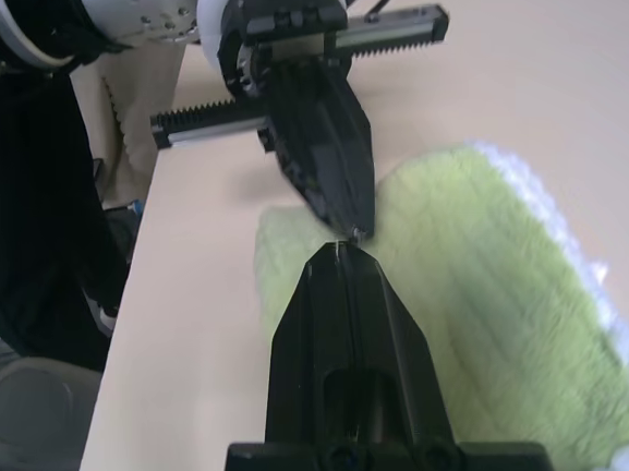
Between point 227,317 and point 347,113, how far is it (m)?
0.104

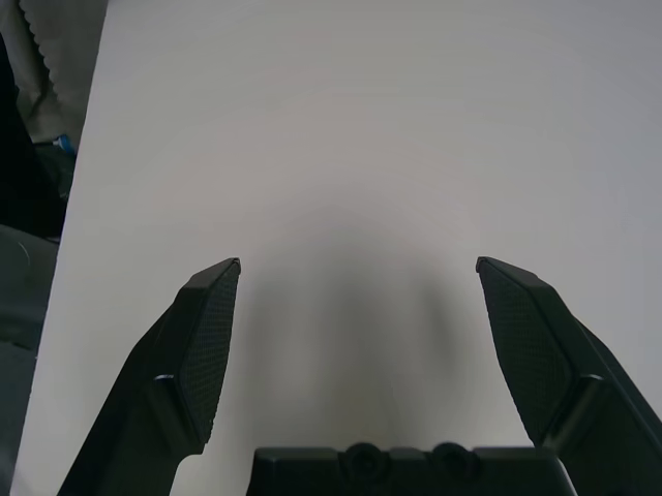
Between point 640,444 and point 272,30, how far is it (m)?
0.331

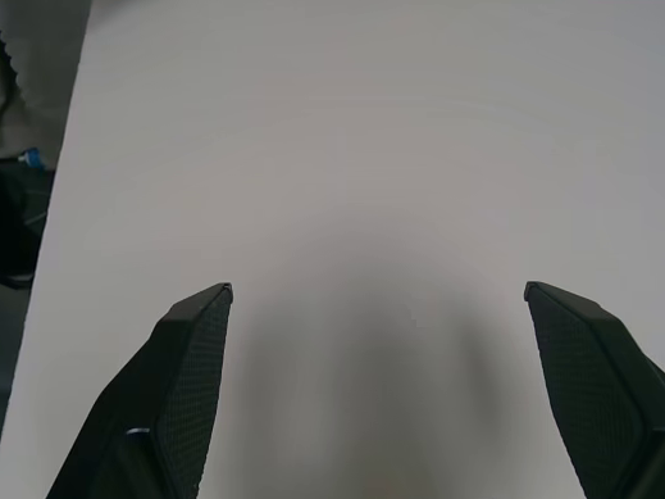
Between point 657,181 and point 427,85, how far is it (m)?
0.125

